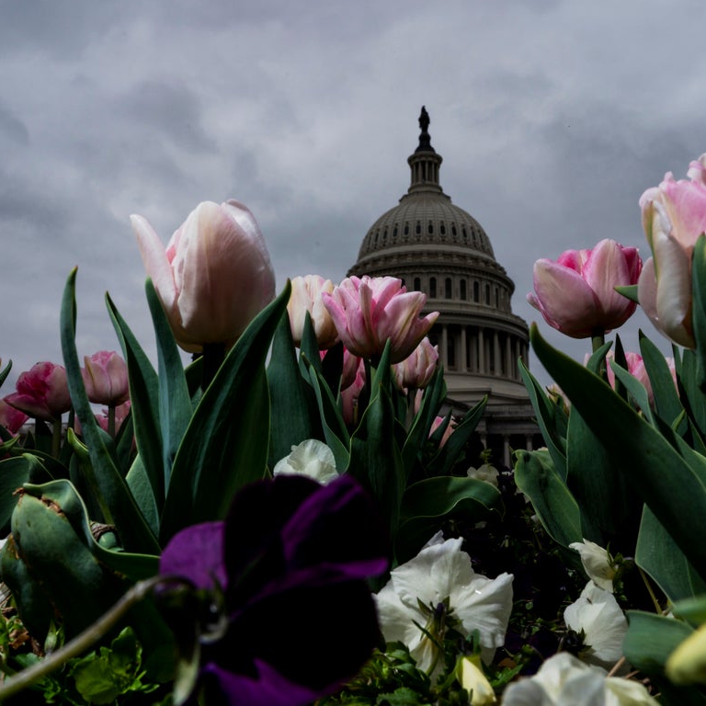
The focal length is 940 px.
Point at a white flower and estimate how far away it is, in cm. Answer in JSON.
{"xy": [438, 589], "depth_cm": 45.6}
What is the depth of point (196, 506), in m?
0.473
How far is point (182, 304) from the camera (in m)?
0.516
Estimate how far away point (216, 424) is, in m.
0.469
